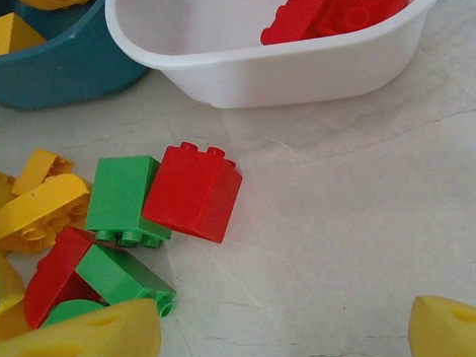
Query: pointing line of jaws within 2 cm of the red lego at (194, 188)
Options: Yes | No
Result: No
Query: pointing line of jaws within 4.2 cm of the green brick at (123, 183)
Options: No | Yes
Result: No
Query: I want to know the distance between the gripper fingertips and the white container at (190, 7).
Options: 51 cm | 77 cm | 23 cm | 34 cm
Result: 23 cm
Query: Could you estimate how far the red lego at (194, 188) is from the camera?
Options: 39 cm | 19 cm
Result: 19 cm
